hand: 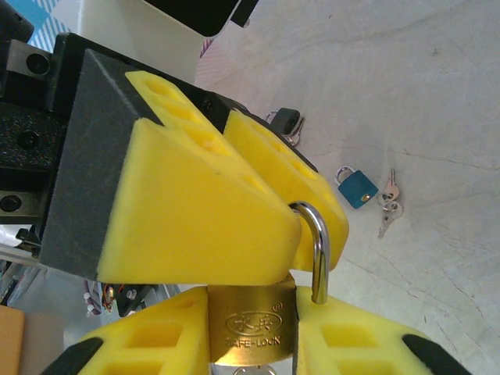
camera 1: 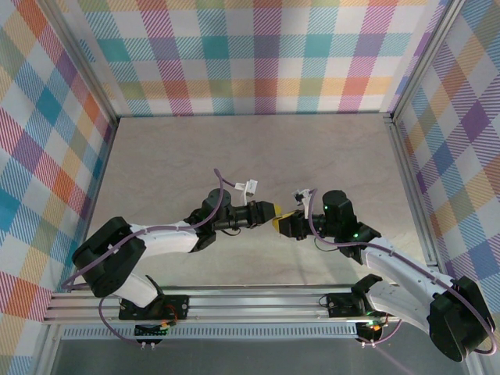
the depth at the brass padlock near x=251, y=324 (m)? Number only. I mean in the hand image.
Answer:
0.08
